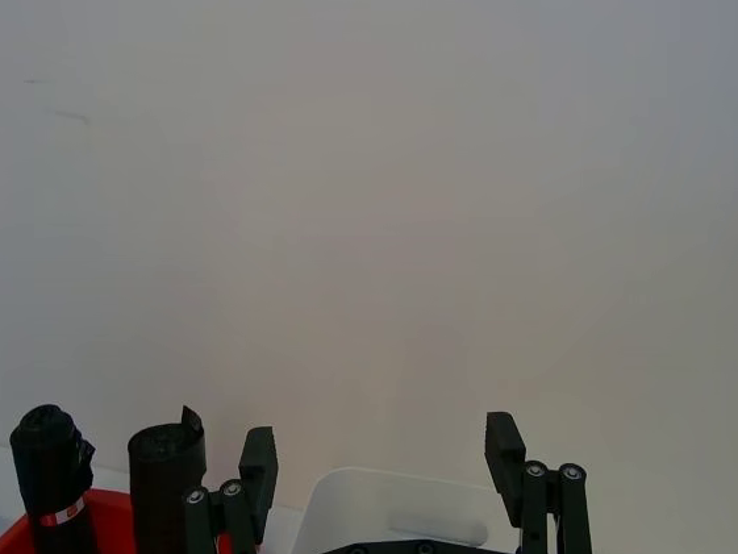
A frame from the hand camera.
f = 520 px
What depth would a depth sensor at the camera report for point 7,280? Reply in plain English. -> Depth: 47.6 centimetres.
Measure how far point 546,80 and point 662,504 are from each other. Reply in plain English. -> approx 36.2 centimetres
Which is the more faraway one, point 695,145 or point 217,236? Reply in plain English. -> That would be point 217,236.
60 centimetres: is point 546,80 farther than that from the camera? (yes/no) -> No
